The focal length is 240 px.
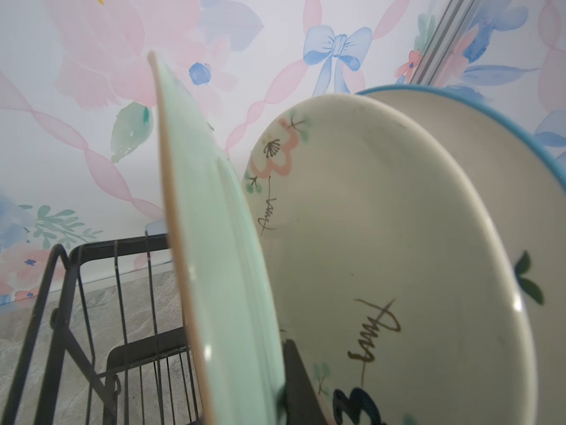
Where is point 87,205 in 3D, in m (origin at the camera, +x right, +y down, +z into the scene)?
(-0.302, -0.011, 0.339)

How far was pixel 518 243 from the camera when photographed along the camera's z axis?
10.0cm

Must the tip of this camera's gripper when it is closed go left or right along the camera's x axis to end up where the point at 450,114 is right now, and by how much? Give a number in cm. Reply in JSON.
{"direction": "right", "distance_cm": 8.2}

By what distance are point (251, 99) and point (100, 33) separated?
205mm

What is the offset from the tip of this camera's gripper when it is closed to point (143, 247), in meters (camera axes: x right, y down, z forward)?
(-0.110, -0.025, 0.100)

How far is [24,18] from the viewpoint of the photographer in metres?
0.21

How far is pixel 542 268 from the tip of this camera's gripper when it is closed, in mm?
108

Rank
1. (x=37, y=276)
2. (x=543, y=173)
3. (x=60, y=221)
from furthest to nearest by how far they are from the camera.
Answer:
(x=37, y=276), (x=60, y=221), (x=543, y=173)

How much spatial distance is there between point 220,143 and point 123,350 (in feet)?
1.04

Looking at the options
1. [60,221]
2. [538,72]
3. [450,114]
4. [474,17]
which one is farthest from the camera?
[474,17]

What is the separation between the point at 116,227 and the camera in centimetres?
38.3

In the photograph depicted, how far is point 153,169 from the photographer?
36.5cm

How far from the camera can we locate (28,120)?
9.96 inches

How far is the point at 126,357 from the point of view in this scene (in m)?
0.29

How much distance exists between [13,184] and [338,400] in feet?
1.39

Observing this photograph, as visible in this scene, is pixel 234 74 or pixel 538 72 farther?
pixel 538 72

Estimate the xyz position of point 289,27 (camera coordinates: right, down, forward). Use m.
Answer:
(0.008, -0.255, 0.360)

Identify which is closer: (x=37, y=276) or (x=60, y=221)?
(x=60, y=221)

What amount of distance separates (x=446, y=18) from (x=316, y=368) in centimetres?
63.1

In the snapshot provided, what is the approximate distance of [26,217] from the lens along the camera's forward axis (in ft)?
0.99

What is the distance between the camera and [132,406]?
282mm

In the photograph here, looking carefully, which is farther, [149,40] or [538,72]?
[538,72]

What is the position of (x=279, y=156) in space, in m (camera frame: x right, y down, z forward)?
(-0.003, -0.033, 0.153)

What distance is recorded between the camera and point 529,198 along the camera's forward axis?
0.10 meters

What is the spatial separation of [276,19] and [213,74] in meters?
0.12

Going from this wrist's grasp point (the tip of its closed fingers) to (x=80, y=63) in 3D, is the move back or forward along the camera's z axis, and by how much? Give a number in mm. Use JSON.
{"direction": "forward", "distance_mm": 161}

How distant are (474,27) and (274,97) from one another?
0.40 metres
